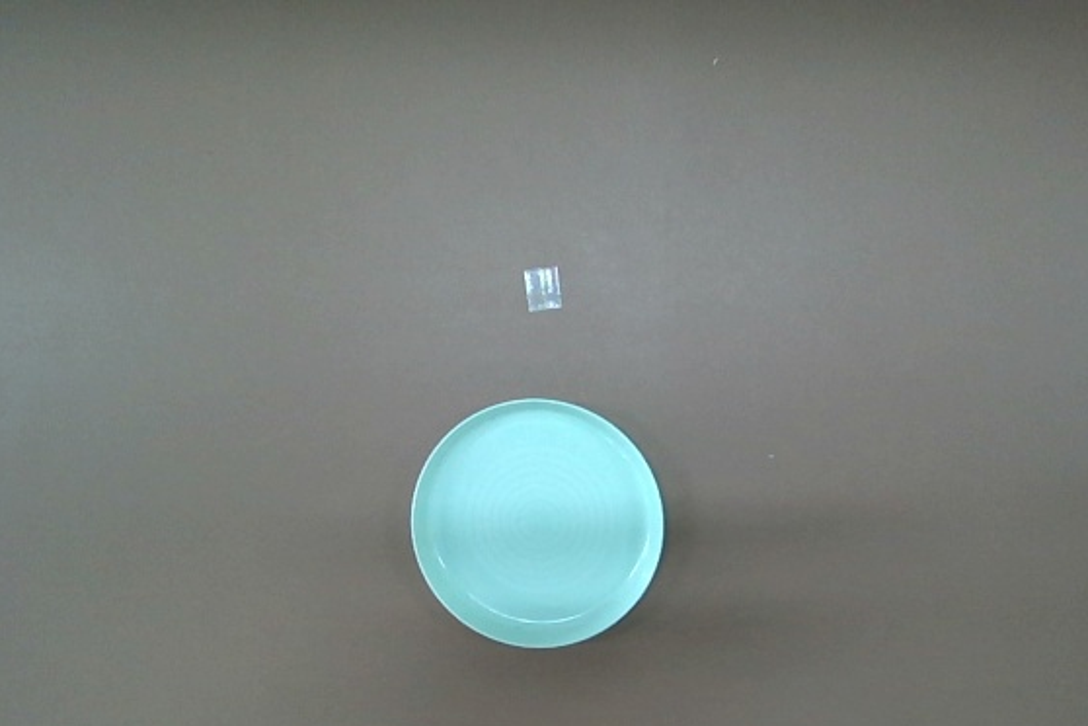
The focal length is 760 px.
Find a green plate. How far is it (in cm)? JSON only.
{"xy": [539, 502], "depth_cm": 56.6}
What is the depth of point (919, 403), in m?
0.55
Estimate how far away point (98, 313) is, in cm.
55.8
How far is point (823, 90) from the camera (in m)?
0.52
